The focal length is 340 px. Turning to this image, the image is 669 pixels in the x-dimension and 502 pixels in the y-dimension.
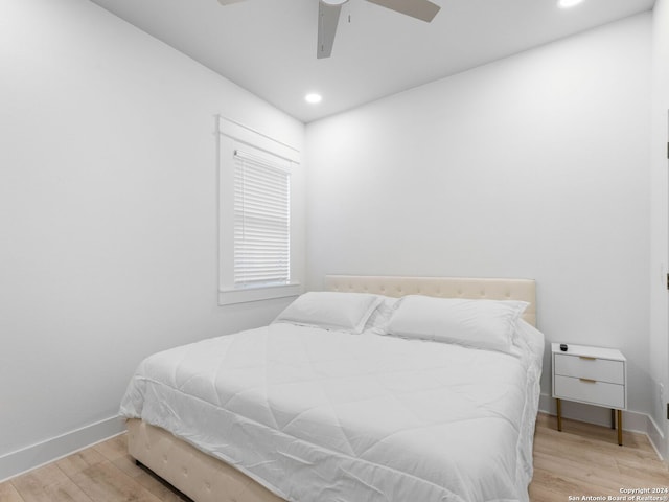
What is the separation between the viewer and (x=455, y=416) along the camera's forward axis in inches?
47.2

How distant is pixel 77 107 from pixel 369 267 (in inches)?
104

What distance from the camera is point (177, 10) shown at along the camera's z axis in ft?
7.39

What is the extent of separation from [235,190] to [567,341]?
2.98 meters

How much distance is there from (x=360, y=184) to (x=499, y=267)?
1590 mm

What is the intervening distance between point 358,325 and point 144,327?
157 centimetres

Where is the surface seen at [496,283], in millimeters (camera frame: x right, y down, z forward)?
(1299, 265, 2717)

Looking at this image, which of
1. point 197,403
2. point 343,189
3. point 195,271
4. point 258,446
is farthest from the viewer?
point 343,189

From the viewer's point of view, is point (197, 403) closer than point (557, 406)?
Yes

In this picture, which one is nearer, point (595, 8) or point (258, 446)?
point (258, 446)

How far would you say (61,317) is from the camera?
80.1 inches

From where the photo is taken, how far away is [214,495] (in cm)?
146

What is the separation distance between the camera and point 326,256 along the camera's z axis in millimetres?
3832

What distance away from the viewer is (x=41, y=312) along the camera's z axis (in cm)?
196

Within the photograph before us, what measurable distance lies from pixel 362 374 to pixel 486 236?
71.6 inches

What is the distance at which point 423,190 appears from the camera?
3191 millimetres

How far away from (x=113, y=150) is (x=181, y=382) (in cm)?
164

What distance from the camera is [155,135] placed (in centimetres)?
253

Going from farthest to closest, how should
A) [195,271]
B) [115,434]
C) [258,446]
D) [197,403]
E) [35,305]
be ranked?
[195,271] → [115,434] → [35,305] → [197,403] → [258,446]

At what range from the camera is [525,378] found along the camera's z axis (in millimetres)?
1743

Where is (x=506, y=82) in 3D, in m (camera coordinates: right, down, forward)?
(1.42, -1.39, 2.79)

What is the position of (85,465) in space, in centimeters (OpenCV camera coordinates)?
(-143, 123, 194)

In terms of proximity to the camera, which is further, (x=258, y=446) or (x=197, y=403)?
(x=197, y=403)
